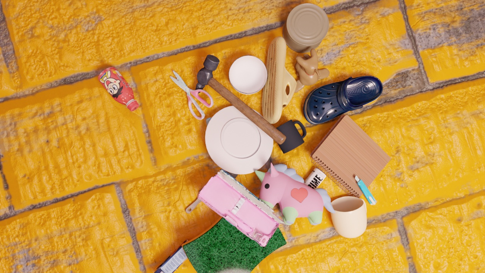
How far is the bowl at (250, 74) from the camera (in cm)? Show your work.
Edges: (247, 55), (247, 94)
Real span parallel to the image plane ≈ 11.7 cm
Apparent span = 94 - 55 = 39 px
Focal length ≈ 350 px
Depth = focal length * real span / apparent span = 350 * 11.7 / 39 = 105.0 cm
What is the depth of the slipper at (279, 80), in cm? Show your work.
Edges: (282, 37), (272, 123)
Real span parallel to the image plane ≈ 25.8 cm
Apparent span = sqrt((282 - 272)^2 + (123 - 37)^2) = 87 px
Depth = focal length * real span / apparent span = 350 * 25.8 / 87 = 103.8 cm
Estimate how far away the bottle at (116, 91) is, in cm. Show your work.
Edges: (104, 69), (135, 109)
Real span parallel to the image plane ≈ 15.1 cm
Apparent span = sqrt((135 - 104)^2 + (109 - 69)^2) = 51 px
Depth = focal length * real span / apparent span = 350 * 15.1 / 51 = 103.6 cm
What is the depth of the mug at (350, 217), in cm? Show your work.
Edges: (348, 195), (348, 238)
Real span parallel to the image plane ≈ 12.4 cm
Apparent span = 238 - 195 = 43 px
Depth = focal length * real span / apparent span = 350 * 12.4 / 43 = 100.9 cm
